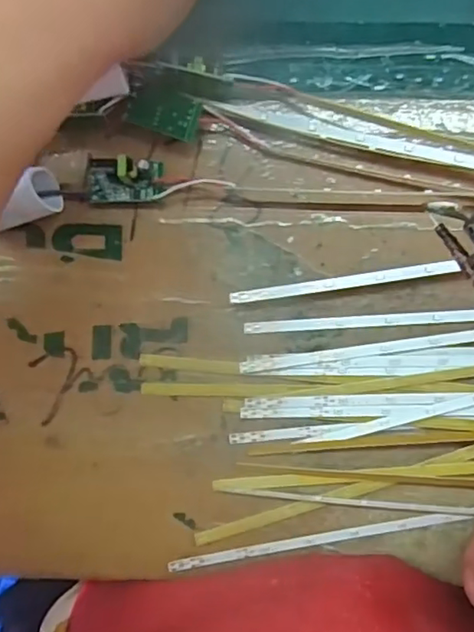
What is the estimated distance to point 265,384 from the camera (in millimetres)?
311

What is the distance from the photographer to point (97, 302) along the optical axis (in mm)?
319

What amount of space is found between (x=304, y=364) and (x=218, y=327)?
5.0 centimetres

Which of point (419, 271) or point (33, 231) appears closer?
point (419, 271)

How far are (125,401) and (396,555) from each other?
0.566 feet

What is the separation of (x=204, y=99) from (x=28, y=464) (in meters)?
0.214

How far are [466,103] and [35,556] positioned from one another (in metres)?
0.335

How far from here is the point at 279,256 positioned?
0.312 meters

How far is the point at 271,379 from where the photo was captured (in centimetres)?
31.1

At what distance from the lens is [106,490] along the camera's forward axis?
32.3 centimetres

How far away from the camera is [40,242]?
324 millimetres

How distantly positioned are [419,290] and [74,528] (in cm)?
22.8

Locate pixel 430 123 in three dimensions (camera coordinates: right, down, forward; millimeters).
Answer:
(102, -100, 305)

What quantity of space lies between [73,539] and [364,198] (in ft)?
0.796

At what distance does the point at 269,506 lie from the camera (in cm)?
31.1

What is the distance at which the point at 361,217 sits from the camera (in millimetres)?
305

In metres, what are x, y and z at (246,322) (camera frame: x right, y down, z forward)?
(0.006, 0.004, 0.313)

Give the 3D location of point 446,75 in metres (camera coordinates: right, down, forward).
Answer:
(0.111, -0.126, 0.307)

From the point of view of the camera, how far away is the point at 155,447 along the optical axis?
1.054 feet
